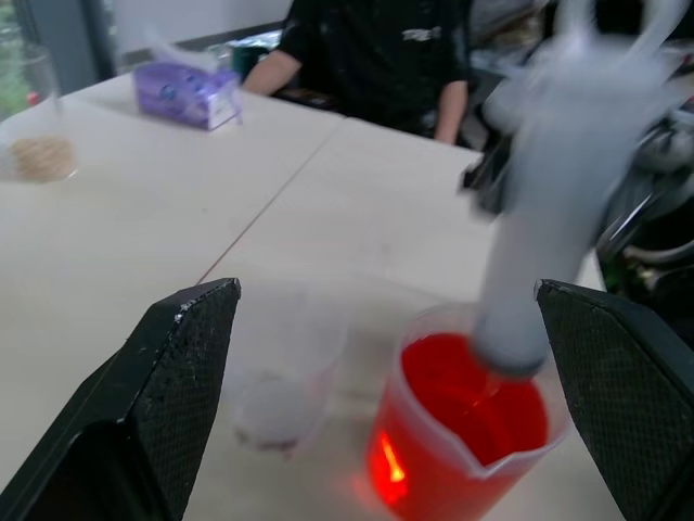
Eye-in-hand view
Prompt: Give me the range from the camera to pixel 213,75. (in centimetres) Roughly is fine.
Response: 59

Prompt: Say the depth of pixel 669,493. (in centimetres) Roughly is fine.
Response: 6

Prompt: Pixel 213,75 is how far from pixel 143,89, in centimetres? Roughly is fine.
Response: 10

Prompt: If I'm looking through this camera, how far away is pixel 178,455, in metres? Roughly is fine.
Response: 0.07

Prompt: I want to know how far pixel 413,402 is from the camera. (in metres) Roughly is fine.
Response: 0.19

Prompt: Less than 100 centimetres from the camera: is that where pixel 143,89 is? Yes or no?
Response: Yes

